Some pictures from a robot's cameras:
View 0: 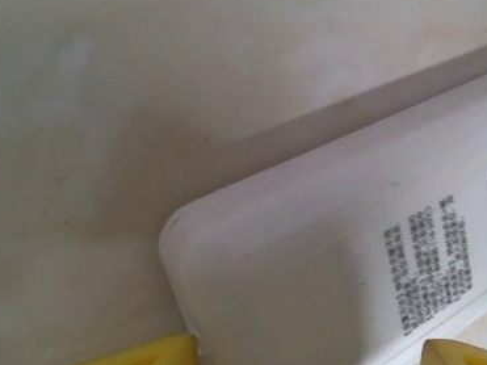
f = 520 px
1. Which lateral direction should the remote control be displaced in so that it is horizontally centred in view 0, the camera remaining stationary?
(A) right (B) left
(B) left
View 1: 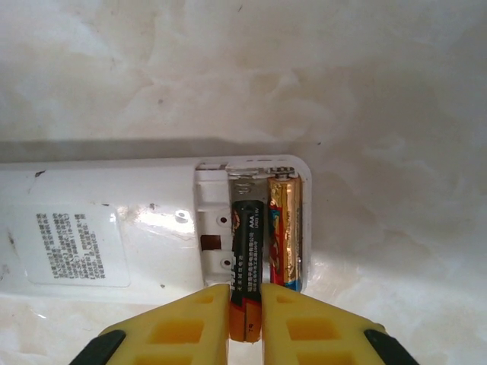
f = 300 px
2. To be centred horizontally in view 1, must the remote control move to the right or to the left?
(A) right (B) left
(A) right
